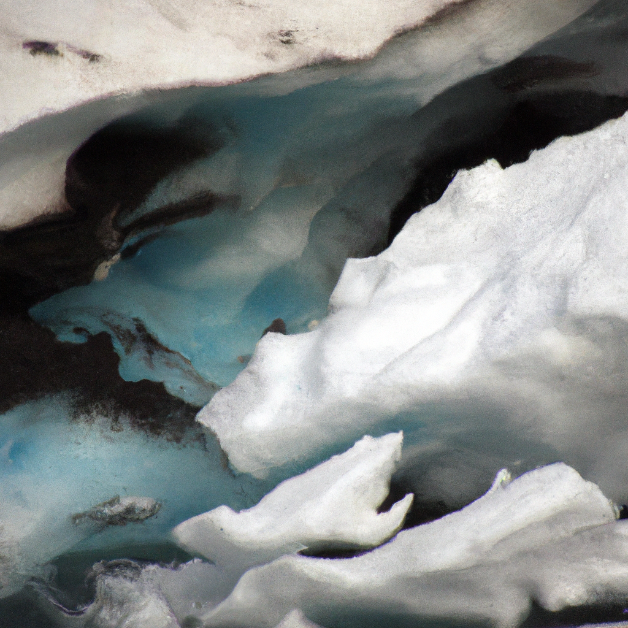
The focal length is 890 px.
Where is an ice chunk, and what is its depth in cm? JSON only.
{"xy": [307, 512], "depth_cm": 422.9}
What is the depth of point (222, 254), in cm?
551.8
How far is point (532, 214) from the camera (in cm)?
475.2
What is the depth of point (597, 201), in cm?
440.0
